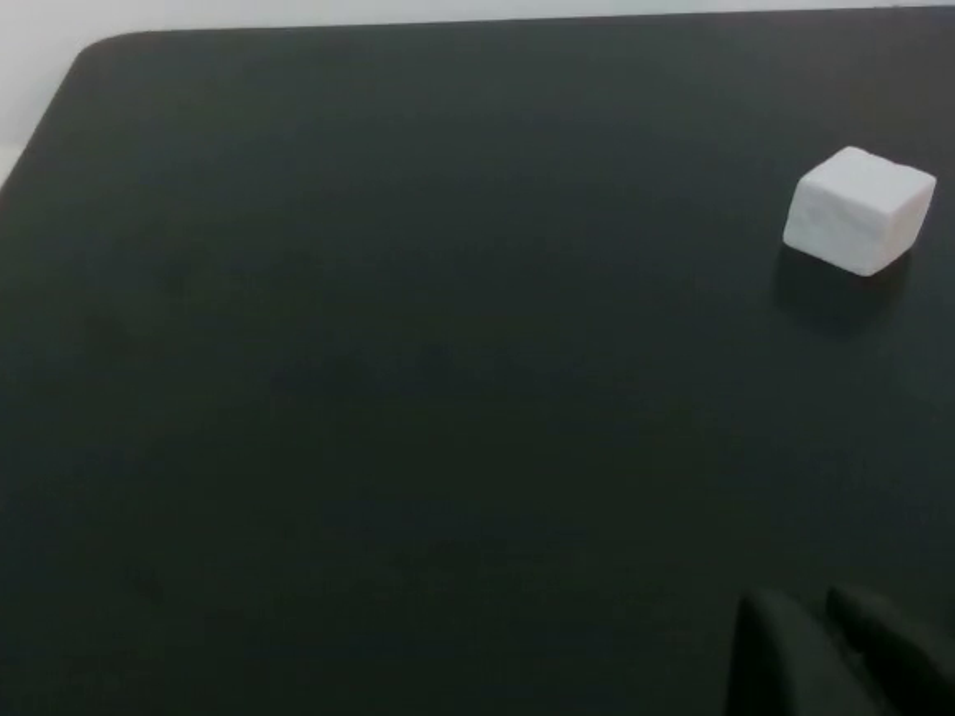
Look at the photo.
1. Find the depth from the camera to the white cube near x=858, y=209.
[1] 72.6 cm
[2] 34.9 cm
2
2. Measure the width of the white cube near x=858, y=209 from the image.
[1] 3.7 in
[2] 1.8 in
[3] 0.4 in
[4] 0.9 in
2
